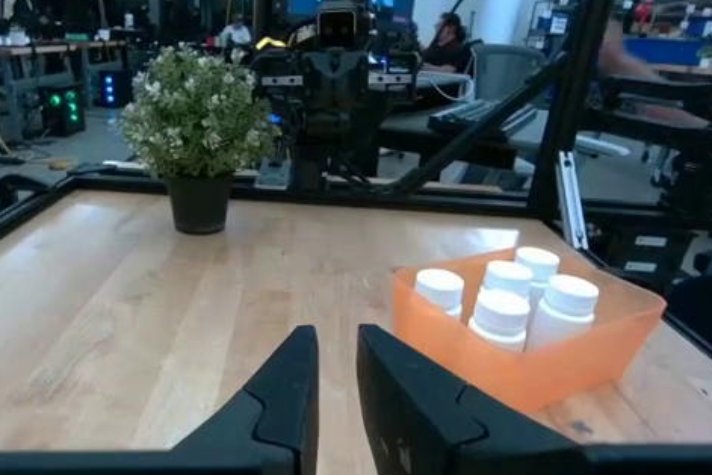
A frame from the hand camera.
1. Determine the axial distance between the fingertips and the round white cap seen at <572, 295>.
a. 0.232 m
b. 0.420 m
a
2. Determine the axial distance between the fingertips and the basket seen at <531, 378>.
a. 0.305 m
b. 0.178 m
b
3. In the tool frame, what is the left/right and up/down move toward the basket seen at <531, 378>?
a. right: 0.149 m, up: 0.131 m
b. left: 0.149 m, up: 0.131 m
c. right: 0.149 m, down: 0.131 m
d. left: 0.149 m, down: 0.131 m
c
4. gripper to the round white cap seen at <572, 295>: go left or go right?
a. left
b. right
b
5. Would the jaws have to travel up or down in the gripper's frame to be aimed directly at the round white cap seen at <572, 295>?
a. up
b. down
b
